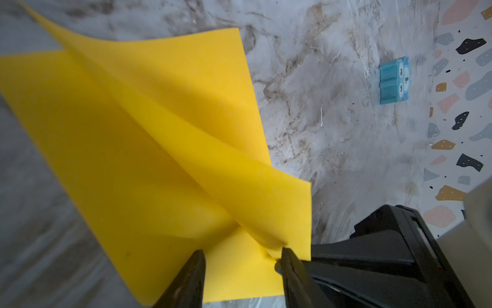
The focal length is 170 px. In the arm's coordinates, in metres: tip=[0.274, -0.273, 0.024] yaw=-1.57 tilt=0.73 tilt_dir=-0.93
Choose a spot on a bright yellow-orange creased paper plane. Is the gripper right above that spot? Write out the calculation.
Bright yellow-orange creased paper plane: at (173, 190)
Where the gripper would land: (228, 251)
Offset right in the picture ≈ -0.030 m
Offset up in the picture ≈ 0.038 m
Picture right, in the arm's axes = (cos(yaw), sin(yaw)) = (cos(-1.57), sin(-1.57)) = (0.001, -1.000)
Picture up, in the arm's axes = (-sin(yaw), cos(yaw)) = (1.000, 0.001)
Move = offset right * picture right + offset up * picture up = -0.030 * (0.001, -1.000) + 0.038 * (1.000, 0.001) = (0.038, 0.030) m
New position = tip + move = (0.274, -0.273) + (0.038, 0.030) = (0.312, -0.243) m
Length of the move = sqrt(0.038^2 + 0.030^2) = 0.048 m
Lined up (within 0.02 m)? 0.048 >= 0.02, so no
